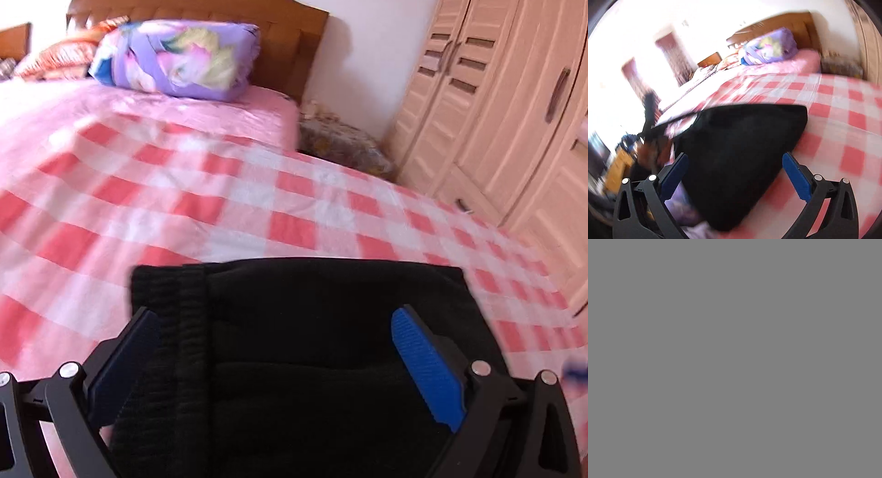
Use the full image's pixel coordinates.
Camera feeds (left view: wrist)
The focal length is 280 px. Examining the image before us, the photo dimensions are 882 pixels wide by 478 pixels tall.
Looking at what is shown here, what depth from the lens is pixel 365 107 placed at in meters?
1.637

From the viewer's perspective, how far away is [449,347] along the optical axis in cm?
7.9

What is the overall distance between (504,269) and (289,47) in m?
1.445

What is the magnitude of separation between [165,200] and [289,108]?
1.092m

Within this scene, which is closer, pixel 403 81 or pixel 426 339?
pixel 426 339

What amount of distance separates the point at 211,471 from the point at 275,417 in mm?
42

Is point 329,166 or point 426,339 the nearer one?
point 426,339

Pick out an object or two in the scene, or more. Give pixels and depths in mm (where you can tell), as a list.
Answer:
- pillow (177,60): 855 mm
- headboard (204,7): 1131 mm
- folded pants (324,342)
- wardrobe (530,113)
- small stand (342,145): 1418 mm
- bed (141,213): 285 mm

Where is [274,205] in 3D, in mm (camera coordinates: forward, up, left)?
(368, 44, 26)

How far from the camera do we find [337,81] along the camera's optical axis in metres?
1.537

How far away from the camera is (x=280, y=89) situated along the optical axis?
1.444 metres

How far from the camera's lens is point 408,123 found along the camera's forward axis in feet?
4.796

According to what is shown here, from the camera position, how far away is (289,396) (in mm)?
127

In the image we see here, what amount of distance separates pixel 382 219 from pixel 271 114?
32.33 inches

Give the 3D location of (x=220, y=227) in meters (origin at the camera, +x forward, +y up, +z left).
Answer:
(0.306, 0.013, 0.082)

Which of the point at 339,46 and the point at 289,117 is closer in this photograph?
the point at 289,117

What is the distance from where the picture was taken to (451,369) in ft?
0.224

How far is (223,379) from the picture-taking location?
122 millimetres
